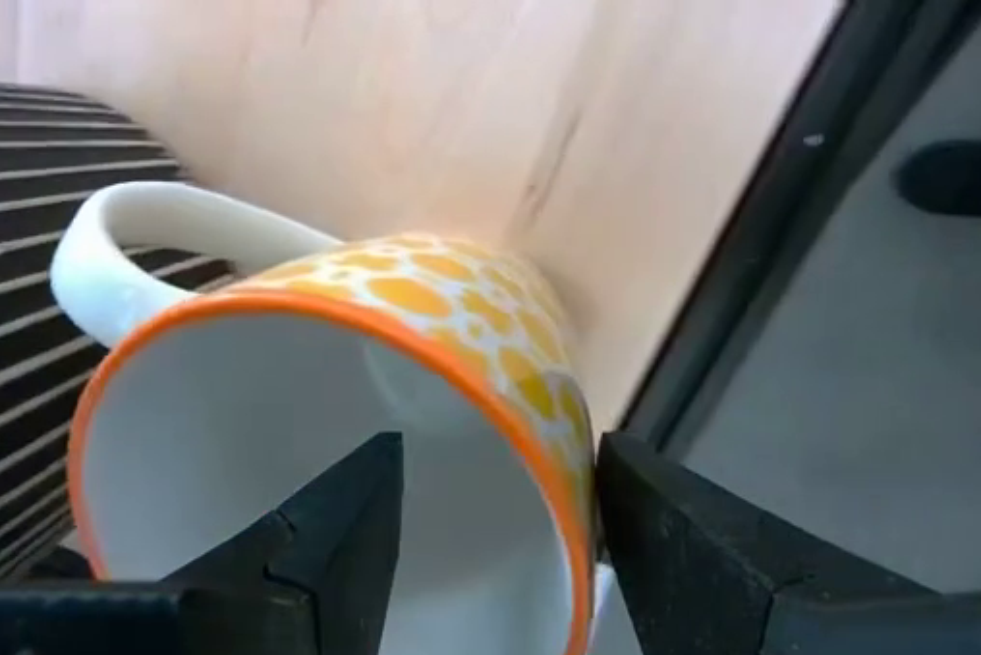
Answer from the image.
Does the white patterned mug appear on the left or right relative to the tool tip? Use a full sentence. Measured against the claw, the white patterned mug lies left.
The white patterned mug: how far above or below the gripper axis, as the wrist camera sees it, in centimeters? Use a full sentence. According to the wrist camera, the white patterned mug sits relative to the claw's center line at 3.1 centimetres up.
